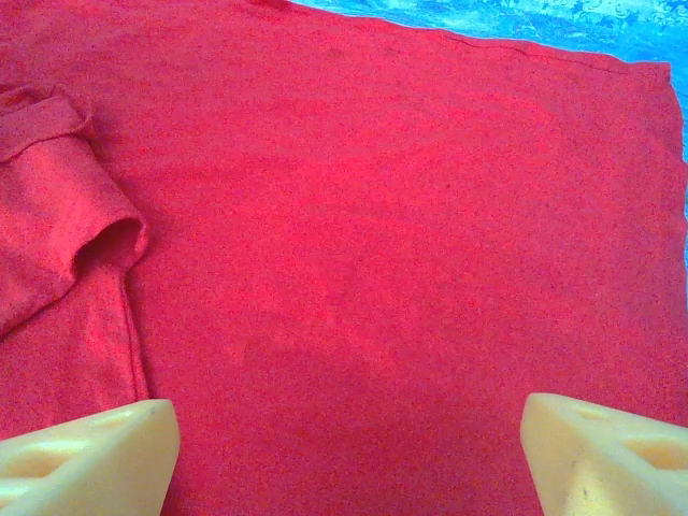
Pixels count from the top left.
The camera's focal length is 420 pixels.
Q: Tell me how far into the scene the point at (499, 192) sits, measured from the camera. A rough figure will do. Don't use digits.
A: twenty-seven centimetres
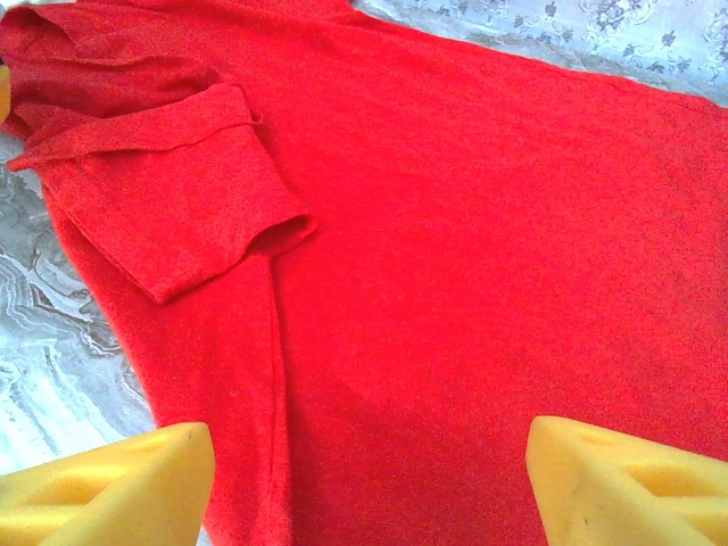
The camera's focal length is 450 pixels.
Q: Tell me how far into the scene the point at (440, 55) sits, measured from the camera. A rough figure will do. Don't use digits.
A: forty centimetres
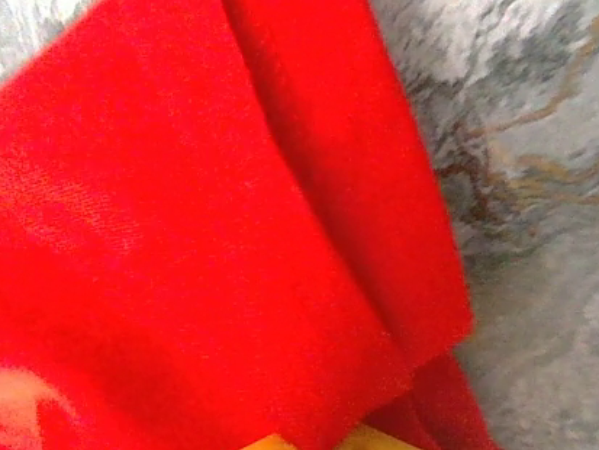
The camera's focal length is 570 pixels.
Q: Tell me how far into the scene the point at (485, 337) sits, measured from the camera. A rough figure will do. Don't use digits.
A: nine centimetres
